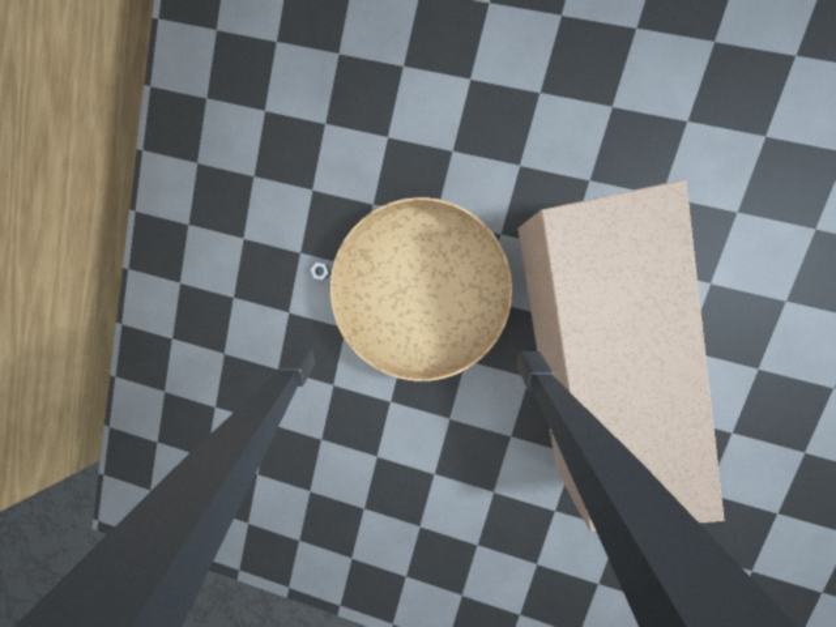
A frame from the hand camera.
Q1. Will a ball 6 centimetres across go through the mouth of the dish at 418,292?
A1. yes

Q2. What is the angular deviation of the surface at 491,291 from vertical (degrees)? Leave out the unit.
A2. 90

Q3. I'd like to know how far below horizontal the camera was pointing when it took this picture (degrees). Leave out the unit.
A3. 81

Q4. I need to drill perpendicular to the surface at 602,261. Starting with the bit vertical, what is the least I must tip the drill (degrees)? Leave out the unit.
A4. 0

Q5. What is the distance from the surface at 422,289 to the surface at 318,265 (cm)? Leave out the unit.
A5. 9

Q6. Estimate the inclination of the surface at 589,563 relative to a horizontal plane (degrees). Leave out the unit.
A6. 0

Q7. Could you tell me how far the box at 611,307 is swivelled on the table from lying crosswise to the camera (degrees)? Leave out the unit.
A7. 79

